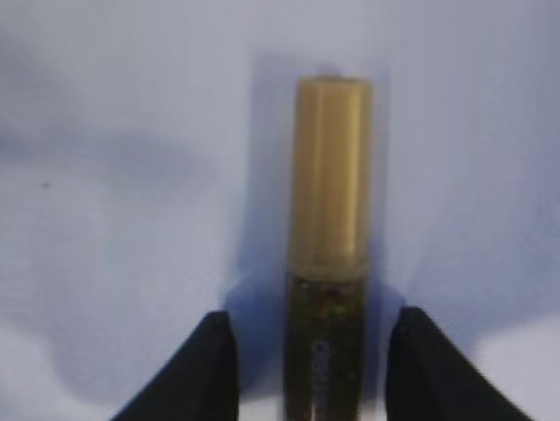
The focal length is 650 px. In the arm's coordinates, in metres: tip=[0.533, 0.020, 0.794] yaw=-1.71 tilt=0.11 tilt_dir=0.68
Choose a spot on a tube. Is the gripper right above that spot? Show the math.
Tube: at (325, 298)
Going straight down, the gripper lands at: (308, 328)
Offset right in the picture: about 0.003 m
Offset up in the picture: about 0.013 m
Picture right, in the arm's axes = (cos(yaw), sin(yaw)) = (cos(-1.71), sin(-1.71)) = (-0.139, -0.990)
Picture up, in the arm's axes = (-sin(yaw), cos(yaw)) = (0.990, -0.139)
Move = offset right * picture right + offset up * picture up = 0.003 * (-0.139, -0.990) + 0.013 * (0.990, -0.139) = (0.012, -0.005) m
Goal = tip + move = (0.533, 0.020) + (0.012, -0.005) = (0.545, 0.015) m
Distance to move = sqrt(0.012^2 + (-0.005)^2) = 0.013 m
Lined up (within 0.02 m)? 0.013 < 0.02, so yes
